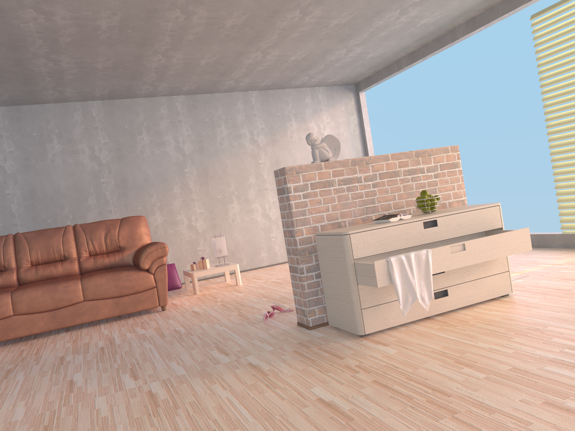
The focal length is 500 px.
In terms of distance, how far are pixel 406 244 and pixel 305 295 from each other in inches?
28.3

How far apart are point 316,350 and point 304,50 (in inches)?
149

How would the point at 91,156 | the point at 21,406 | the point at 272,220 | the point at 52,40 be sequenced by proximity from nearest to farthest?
the point at 21,406 → the point at 52,40 → the point at 91,156 → the point at 272,220

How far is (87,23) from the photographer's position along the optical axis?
12.9 ft

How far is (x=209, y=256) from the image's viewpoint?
6.67 metres

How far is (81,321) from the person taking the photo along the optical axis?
4445mm

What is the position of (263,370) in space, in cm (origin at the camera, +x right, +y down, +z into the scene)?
(-12, 79, 255)

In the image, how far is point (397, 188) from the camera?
3.48 metres

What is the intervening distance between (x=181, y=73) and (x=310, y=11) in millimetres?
1886

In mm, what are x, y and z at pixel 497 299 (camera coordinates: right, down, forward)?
(1348, 543, 3201)

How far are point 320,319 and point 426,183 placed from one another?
1.25 meters

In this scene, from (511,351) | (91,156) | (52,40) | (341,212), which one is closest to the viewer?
(511,351)

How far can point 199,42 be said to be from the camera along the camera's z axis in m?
4.74

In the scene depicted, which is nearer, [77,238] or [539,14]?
[539,14]

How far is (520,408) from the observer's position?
1.71 m

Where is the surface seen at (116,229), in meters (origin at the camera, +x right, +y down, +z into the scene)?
(-1.82, 0.15, 5.29)

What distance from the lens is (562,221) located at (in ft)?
15.4

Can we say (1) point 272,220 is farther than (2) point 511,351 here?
Yes

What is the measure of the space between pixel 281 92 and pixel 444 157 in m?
3.95

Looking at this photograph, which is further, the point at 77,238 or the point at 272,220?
the point at 272,220

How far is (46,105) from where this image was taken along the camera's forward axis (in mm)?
5996

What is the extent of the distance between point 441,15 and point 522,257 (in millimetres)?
2537

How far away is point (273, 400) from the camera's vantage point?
212 cm
